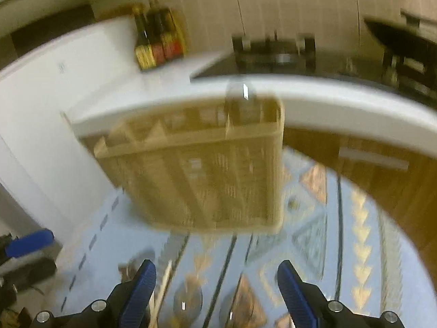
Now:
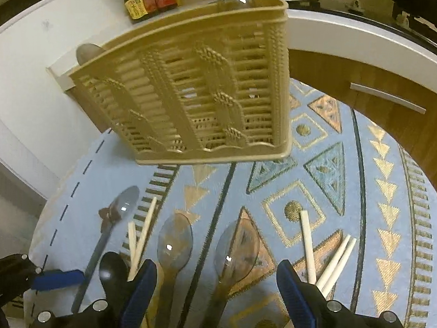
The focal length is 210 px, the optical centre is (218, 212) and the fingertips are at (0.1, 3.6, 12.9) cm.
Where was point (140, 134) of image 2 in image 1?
[157, 207]
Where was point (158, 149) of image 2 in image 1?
[171, 219]
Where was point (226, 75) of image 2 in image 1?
[232, 173]
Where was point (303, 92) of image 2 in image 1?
[296, 166]
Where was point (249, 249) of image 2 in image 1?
[246, 307]
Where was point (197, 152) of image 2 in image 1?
[204, 225]
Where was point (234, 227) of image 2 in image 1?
[235, 289]
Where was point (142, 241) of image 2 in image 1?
[159, 300]
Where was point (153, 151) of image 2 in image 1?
[167, 220]
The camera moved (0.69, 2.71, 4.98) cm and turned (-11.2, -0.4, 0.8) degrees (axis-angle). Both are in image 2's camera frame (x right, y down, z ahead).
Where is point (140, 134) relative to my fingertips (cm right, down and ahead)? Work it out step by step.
In image 1: (157, 207)
Lens distortion: too large to triangulate
Estimated depth ≈ 19.2 cm
Right of the camera ≈ -7.9 cm
Down from the camera ≈ -8.0 cm
Offset = (right, down, depth) - fingertips = (-7.9, -8.0, 19.2) - (0.1, 3.6, 12.9) = (-8.0, -11.6, 6.3) cm
Would the fingertips close on that exact spot? no
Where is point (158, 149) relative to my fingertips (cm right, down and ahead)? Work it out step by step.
In image 1: (171, 219)
Lens distortion: too large to triangulate
Estimated depth ≈ 20.9 cm
Right of the camera ≈ -6.3 cm
Down from the camera ≈ -6.8 cm
Offset = (right, down, depth) - fingertips = (-6.3, -6.8, 20.9) - (0.1, 3.6, 12.9) = (-6.4, -10.4, 8.0) cm
Would the fingertips close on that exact spot? no
